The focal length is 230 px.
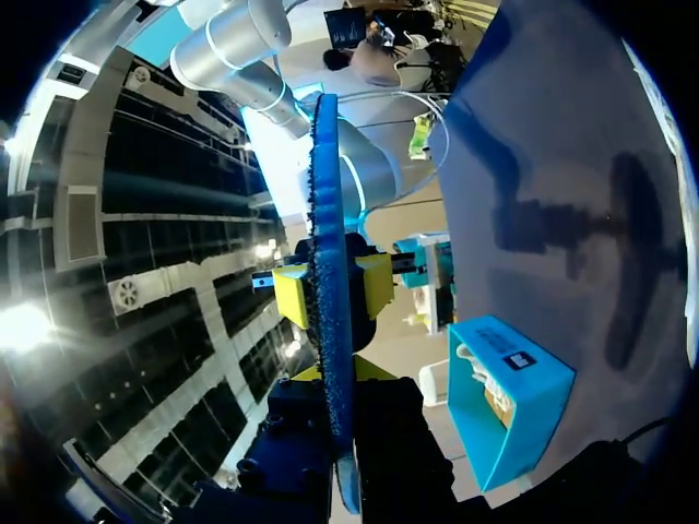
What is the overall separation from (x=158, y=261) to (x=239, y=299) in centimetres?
228.6

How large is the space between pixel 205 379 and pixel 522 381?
4.855 meters

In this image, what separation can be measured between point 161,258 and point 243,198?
3048 mm

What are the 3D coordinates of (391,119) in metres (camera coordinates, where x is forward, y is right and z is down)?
(1.736, 0.396, -1.323)

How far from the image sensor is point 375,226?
2.253 metres

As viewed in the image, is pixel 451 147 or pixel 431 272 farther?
pixel 431 272

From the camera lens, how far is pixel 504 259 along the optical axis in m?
0.467

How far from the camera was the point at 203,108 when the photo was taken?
13.224 feet

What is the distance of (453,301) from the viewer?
167.4 centimetres

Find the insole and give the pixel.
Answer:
(329, 274)

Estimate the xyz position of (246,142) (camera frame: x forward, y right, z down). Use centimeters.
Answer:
(571.9, -302.1, -374.6)

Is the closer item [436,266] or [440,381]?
[436,266]

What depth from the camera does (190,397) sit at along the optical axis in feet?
9.788

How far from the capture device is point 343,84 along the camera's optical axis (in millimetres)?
1576

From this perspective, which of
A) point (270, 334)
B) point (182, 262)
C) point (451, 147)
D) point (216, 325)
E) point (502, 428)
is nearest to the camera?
point (502, 428)

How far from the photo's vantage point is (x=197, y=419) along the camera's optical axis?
9.530 feet

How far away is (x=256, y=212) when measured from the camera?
6.063 m

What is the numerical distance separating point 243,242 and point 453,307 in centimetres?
521.0
